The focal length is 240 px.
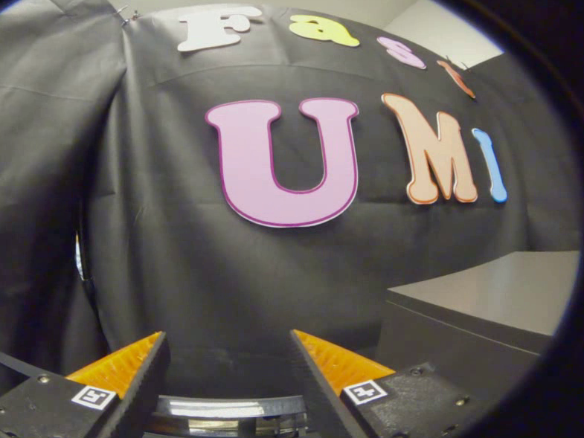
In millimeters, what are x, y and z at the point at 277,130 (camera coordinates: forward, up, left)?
(296, 130, 13)

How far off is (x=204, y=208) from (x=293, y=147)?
0.140m

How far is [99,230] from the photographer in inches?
9.86

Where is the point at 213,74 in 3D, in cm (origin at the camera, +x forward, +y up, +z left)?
(31.1, 26.9, 10.5)

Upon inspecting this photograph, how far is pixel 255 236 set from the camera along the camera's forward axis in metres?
0.274

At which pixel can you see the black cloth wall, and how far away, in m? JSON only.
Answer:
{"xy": [196, 258], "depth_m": 0.271}

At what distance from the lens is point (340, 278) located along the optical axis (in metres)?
0.286

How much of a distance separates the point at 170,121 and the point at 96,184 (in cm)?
14.9

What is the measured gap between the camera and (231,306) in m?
0.271

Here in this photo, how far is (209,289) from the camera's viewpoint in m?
0.271

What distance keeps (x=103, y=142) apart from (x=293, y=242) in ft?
1.041

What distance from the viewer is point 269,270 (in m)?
0.276

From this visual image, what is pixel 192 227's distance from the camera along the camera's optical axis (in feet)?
0.886

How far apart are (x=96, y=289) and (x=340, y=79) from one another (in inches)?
20.52

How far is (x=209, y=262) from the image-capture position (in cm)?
27.3
